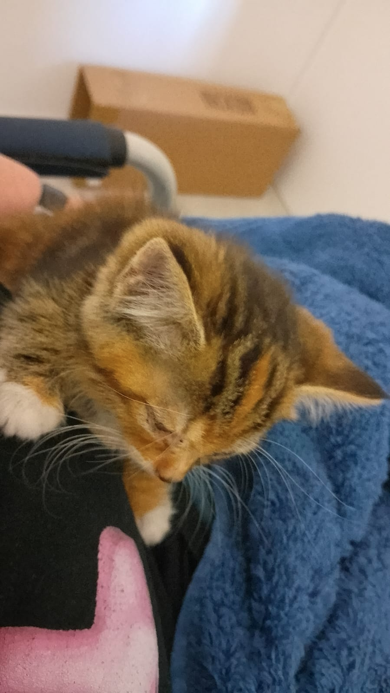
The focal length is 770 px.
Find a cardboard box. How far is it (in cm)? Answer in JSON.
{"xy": [193, 128], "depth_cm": 124.7}
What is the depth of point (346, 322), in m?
0.758
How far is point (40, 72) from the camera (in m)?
1.198
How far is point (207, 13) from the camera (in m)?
1.235
